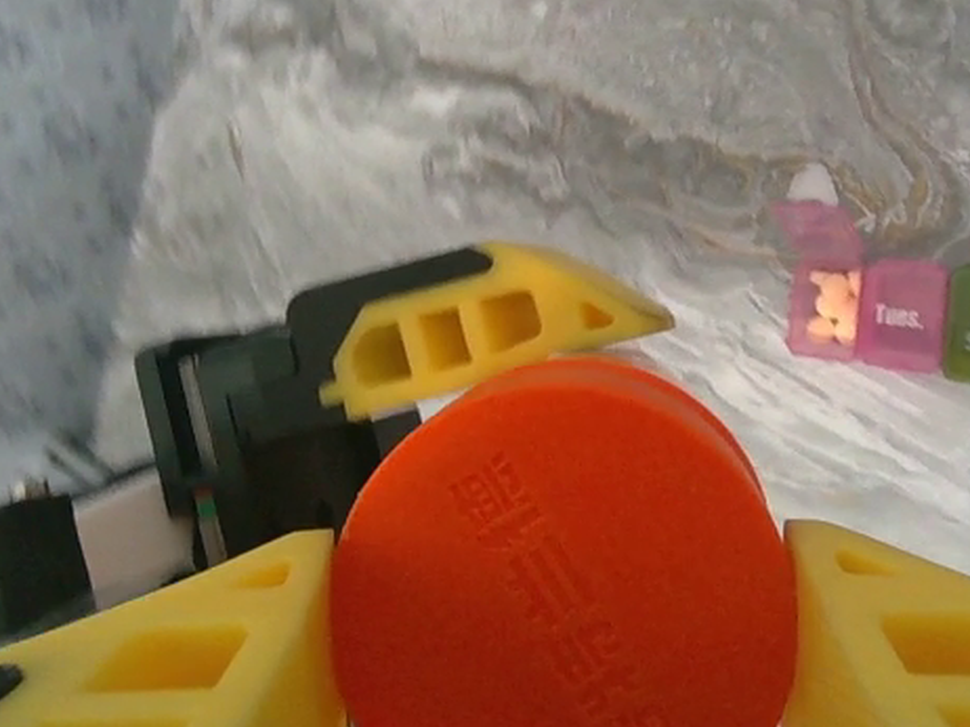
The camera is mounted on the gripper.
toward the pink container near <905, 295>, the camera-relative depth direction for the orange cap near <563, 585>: farther
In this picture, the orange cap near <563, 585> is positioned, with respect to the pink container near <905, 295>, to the left.
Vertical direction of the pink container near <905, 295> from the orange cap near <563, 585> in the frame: up
